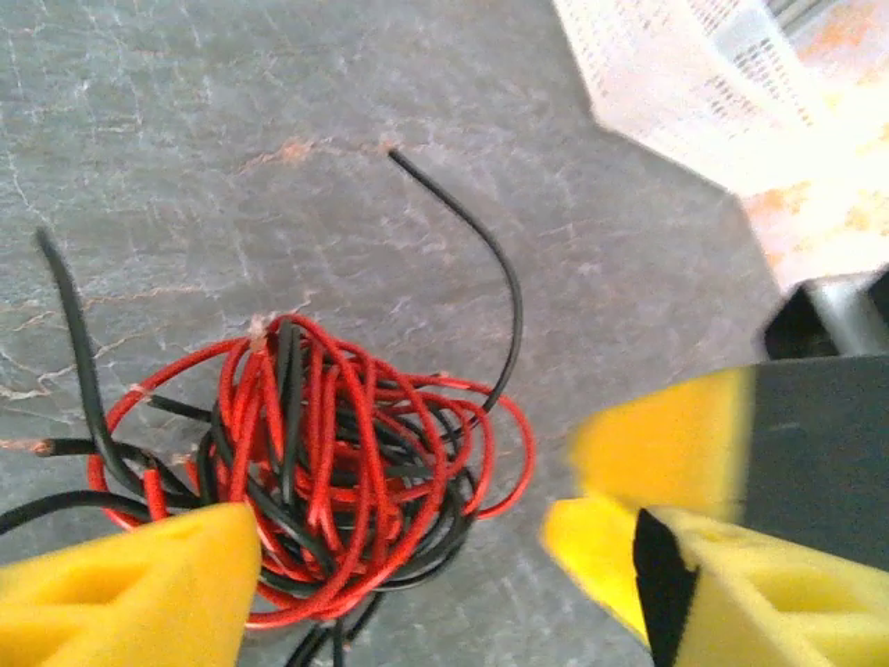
distance from fingertips to the white basket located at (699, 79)	413mm.
